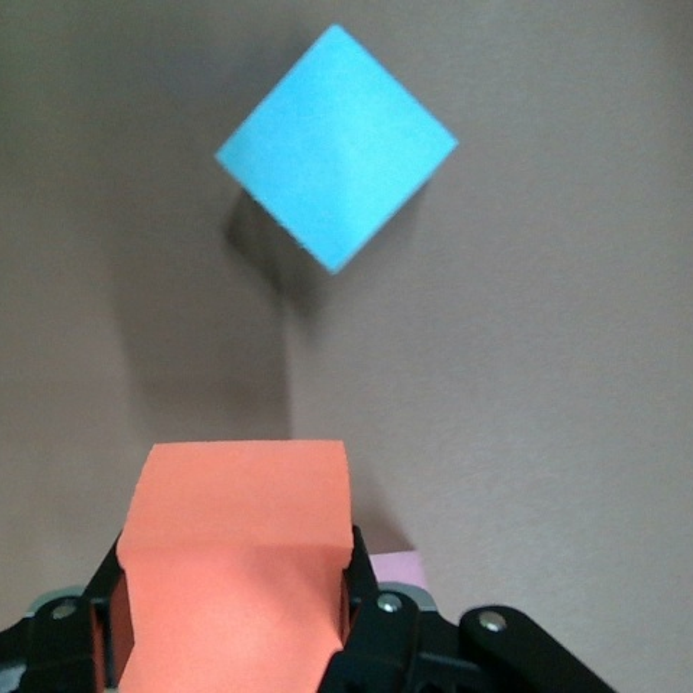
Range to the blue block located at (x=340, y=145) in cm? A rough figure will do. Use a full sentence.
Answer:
In this image, the depth of the blue block located at (x=340, y=145) is roughly 19 cm.
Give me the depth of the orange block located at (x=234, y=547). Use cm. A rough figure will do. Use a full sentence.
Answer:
Along the camera's viewing axis, the orange block located at (x=234, y=547) is 13 cm out.
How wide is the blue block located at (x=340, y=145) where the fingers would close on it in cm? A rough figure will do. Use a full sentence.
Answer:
From the image, the width of the blue block located at (x=340, y=145) is estimated at 6 cm.
